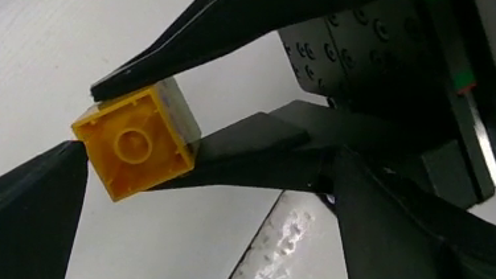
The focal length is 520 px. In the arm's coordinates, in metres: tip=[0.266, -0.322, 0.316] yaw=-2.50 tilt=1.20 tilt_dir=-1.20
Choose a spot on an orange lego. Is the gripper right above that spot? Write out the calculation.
Orange lego: pixel (139, 138)
Going straight down, the gripper lands at: (207, 152)
Error right in the image: about -0.003 m
Error up in the image: about 0.009 m
Image right, in the arm's axes = (cos(yaw), sin(yaw)) = (cos(-2.50), sin(-2.50)) = (-0.801, -0.598)
Image up, in the arm's axes = (-sin(yaw), cos(yaw)) = (0.598, -0.801)
Move = error right * image right + error up * image up = -0.003 * (-0.801, -0.598) + 0.009 * (0.598, -0.801) = (0.008, -0.005) m
Target = tip + move = (0.266, -0.322) + (0.008, -0.005) = (0.274, -0.327) m
Distance to move = sqrt(0.008^2 + (-0.005)^2) = 0.009 m
Lined up (within 0.02 m)? 0.009 < 0.02, so yes
